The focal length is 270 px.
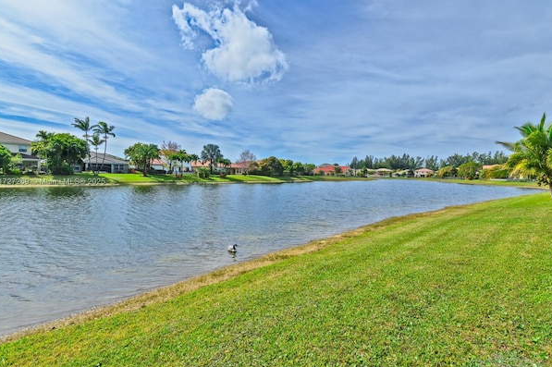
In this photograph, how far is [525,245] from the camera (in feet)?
25.4

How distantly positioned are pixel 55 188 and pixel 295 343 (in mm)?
46588

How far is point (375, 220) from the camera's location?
20.9 metres

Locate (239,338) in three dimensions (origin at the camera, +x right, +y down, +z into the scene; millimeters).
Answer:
(-567, 2462, 4328)

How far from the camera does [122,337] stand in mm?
4838

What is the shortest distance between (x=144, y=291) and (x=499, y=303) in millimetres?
8868

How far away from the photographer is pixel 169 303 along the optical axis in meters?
6.53

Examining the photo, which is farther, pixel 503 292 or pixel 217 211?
pixel 217 211

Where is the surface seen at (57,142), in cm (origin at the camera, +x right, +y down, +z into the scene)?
(-3940, -732, 5015)

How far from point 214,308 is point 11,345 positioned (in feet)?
11.8

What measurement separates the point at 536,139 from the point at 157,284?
20375mm

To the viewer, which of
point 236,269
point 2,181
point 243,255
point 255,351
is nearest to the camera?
point 255,351

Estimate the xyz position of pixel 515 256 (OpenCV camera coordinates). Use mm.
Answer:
(6264, 1915, 6947)

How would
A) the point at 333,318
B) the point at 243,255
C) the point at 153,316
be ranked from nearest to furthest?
the point at 333,318 < the point at 153,316 < the point at 243,255

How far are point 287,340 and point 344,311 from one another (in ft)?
4.36

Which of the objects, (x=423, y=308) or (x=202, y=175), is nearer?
(x=423, y=308)

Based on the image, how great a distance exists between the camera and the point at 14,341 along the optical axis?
545 centimetres

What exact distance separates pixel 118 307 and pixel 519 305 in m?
8.62

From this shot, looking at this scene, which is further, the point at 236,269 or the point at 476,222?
the point at 476,222

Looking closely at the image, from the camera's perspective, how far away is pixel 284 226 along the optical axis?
18.6m

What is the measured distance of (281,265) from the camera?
9143 millimetres

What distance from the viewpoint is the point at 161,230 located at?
16.6 metres

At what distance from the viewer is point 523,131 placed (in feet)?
54.1
